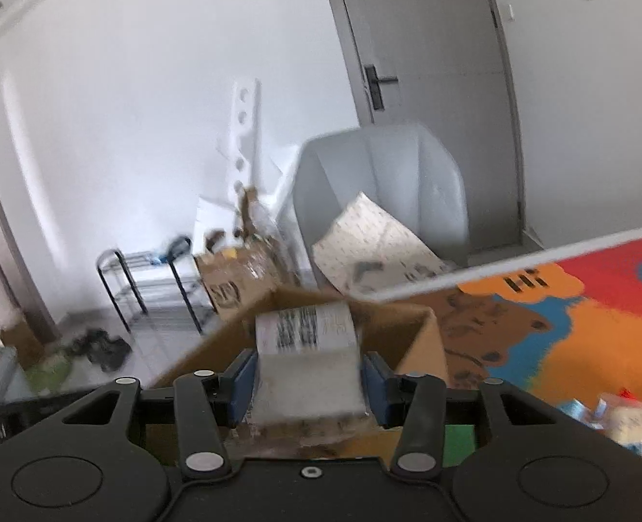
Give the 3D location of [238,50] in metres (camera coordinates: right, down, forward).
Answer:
(-0.409, -1.071, 1.583)

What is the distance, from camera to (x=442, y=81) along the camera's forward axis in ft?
5.34

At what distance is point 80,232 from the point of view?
2.01m

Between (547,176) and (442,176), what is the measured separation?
1.01m

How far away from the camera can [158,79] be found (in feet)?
5.37

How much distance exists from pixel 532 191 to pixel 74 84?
2720mm

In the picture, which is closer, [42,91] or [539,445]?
[539,445]

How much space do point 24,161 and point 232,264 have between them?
1749 millimetres

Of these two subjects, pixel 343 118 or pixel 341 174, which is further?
pixel 343 118

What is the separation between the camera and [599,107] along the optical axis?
95.5 centimetres

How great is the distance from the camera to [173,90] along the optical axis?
1.66m

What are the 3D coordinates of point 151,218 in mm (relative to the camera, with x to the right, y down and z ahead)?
(-994, -256, 1960)

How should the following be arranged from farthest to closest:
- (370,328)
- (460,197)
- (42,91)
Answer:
(42,91) > (460,197) > (370,328)

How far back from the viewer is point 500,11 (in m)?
1.40

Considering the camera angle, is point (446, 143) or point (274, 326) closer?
point (274, 326)

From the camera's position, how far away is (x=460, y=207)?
0.92 metres

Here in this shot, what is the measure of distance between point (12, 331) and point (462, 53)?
329.3 centimetres

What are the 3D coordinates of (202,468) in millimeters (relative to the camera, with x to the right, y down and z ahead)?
(-20, 35, 52)

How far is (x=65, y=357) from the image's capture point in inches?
74.25

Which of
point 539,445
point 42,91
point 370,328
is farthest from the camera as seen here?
point 42,91

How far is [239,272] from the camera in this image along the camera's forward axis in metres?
1.72

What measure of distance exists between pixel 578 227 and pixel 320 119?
4.420 ft

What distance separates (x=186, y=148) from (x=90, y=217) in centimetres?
83.1
